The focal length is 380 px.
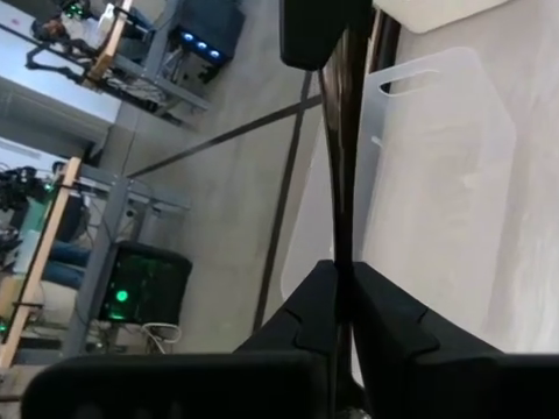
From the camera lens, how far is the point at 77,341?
209.7 centimetres

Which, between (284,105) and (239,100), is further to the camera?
(239,100)

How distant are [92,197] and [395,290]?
9.395 feet

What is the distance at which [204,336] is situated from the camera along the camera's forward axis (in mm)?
2282

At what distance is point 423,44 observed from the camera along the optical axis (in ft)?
1.214

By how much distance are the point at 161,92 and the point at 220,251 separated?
167.4 cm

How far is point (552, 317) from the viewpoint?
0.723ft

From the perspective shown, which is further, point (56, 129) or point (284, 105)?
point (56, 129)

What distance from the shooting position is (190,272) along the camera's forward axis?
104.43 inches

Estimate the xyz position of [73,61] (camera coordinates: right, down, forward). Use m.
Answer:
(-1.585, -1.150, 3.037)

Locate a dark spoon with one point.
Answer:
(339, 175)

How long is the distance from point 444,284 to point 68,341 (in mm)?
2276

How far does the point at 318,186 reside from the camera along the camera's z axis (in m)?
0.319

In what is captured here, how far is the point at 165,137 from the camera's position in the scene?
13.160ft

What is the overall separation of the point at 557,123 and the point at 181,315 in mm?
2579

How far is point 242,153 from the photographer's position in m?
2.504

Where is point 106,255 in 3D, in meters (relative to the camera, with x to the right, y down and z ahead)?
(-1.006, 0.270, 2.277)

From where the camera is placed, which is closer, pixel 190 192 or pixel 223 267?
pixel 223 267
